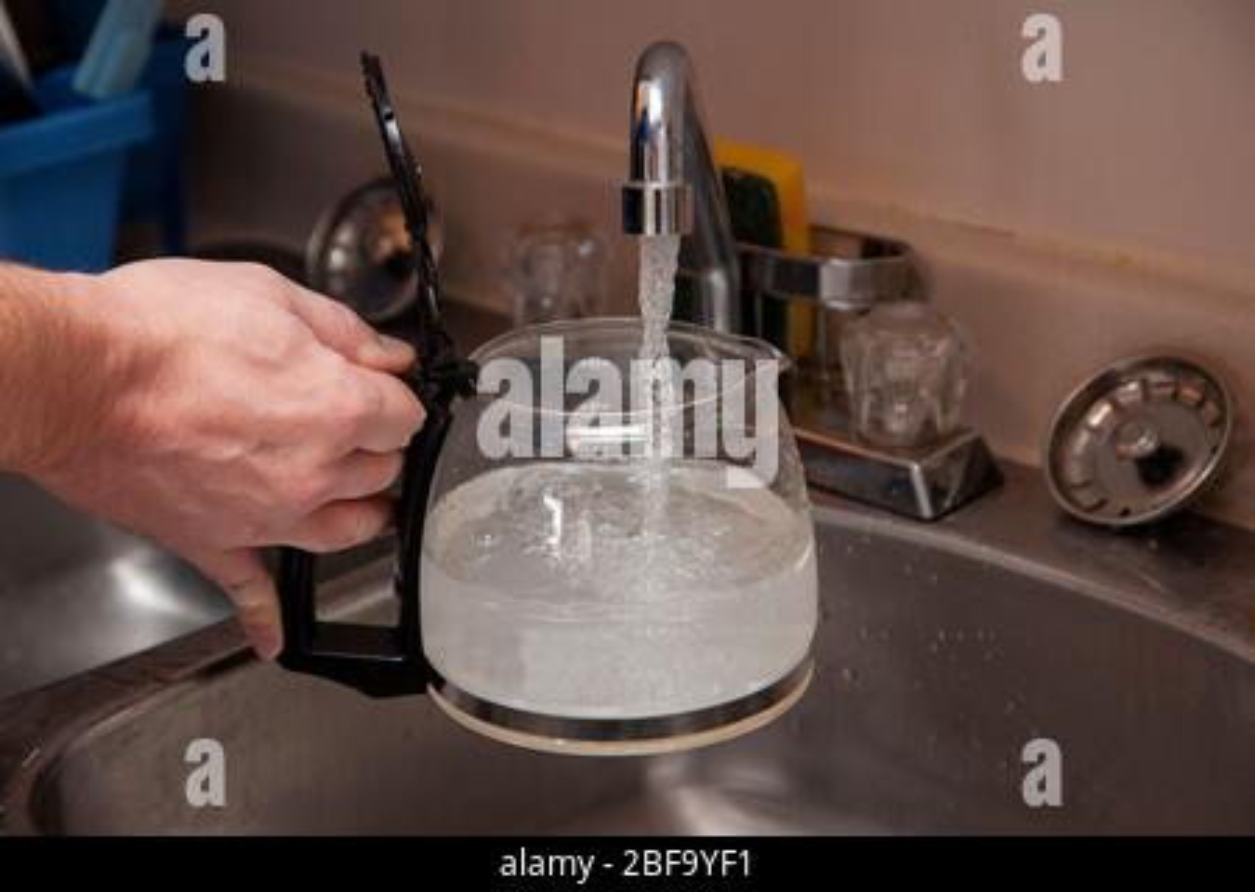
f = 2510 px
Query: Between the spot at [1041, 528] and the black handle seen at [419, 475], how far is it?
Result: 11.5 in
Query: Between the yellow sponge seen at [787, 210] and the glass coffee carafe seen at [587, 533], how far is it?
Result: 11.6 in
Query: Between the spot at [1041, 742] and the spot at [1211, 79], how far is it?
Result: 10.5 in
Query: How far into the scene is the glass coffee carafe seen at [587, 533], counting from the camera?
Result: 31.8 in
